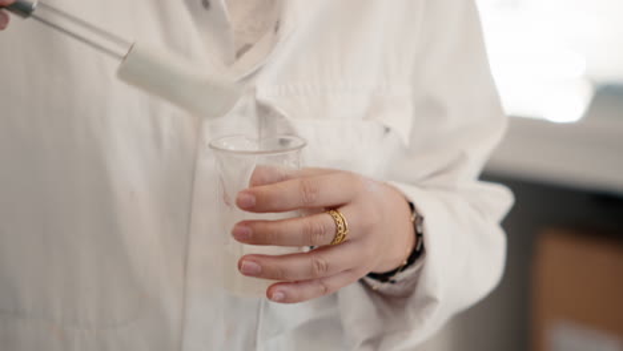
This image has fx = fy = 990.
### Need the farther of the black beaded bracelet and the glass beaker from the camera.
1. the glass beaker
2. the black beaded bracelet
2.

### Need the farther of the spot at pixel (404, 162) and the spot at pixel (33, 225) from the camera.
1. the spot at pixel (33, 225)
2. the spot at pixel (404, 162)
2.

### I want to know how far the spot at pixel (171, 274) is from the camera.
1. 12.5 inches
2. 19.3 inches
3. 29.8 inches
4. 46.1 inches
3.

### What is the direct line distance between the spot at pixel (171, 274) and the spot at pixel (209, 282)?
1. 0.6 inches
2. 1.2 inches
2.

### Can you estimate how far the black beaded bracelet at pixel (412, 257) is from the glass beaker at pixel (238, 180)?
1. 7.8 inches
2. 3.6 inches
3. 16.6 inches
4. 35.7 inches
1.

